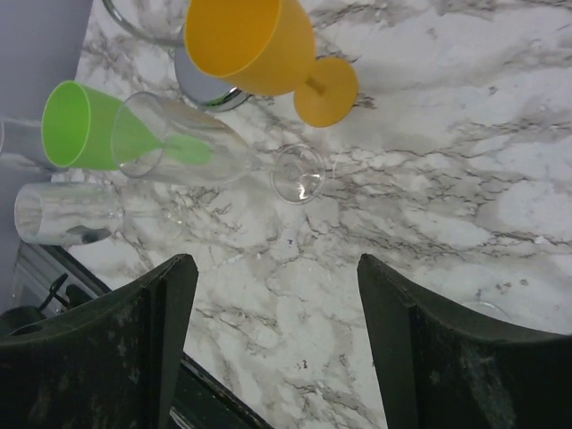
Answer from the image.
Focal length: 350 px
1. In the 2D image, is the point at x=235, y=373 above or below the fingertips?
In the 2D image, the point at x=235, y=373 is below the fingertips.
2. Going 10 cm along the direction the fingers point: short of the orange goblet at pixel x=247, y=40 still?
yes
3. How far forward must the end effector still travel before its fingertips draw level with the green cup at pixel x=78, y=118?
23.3 cm from the fingertips.
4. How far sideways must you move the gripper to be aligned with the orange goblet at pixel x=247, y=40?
That's 2.7 cm left.
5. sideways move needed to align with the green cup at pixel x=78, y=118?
Estimate: 21.4 cm left.
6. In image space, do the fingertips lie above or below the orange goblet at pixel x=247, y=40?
The fingertips appear below the orange goblet at pixel x=247, y=40 in the image.
